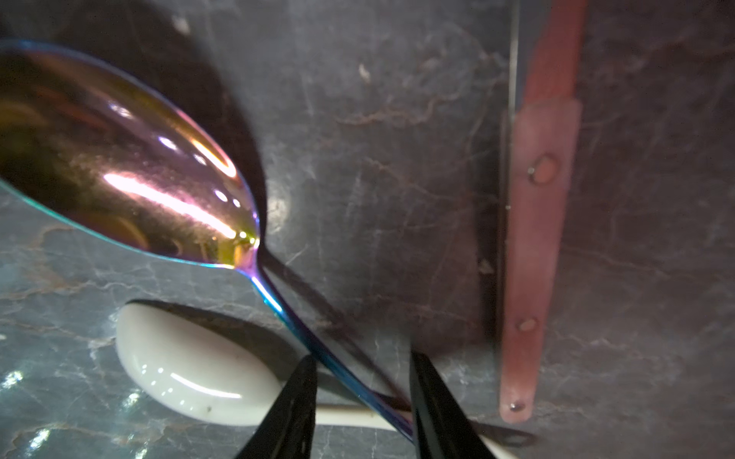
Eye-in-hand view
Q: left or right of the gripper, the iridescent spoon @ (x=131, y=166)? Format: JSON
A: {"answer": "left"}
